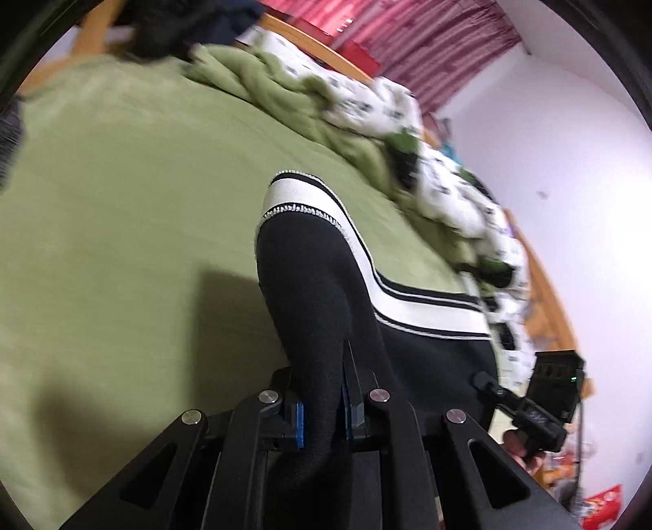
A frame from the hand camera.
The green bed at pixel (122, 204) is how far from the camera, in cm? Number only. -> 19.5
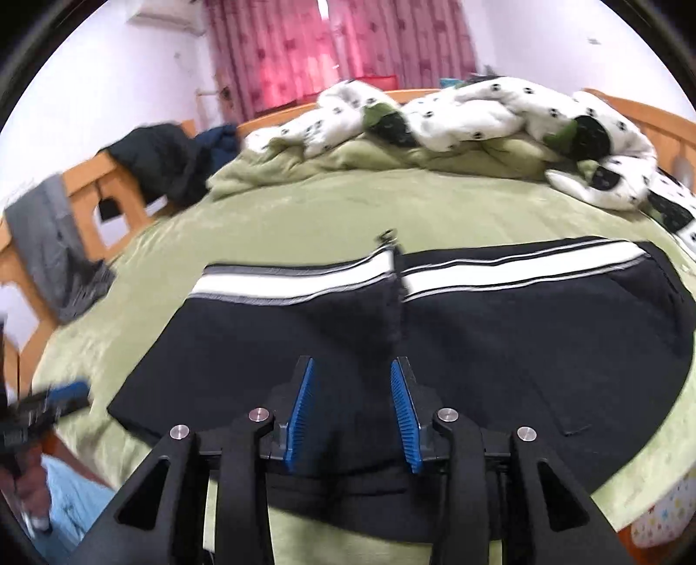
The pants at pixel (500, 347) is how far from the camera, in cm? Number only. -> 18.5
